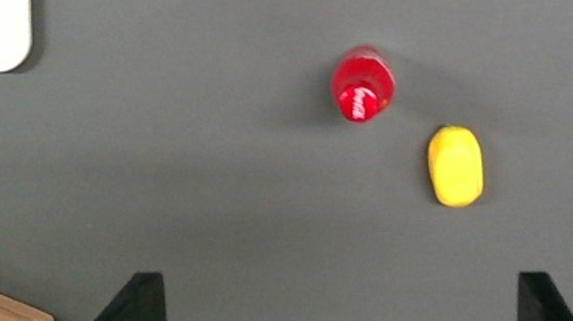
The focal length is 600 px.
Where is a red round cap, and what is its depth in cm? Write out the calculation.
Location: (359, 101)
Edges: (350, 85), (367, 119)
Size in pixels = sqrt((367 - 350)^2 + (119 - 85)^2) = 38 px
True size: about 2.7 cm
Distance from the camera = focal length * true size / size in pixels = 600 * 2.7 / 38 = 42.6 cm
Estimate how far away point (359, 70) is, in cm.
45.1
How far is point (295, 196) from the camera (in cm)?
61.7
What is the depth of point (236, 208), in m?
0.619
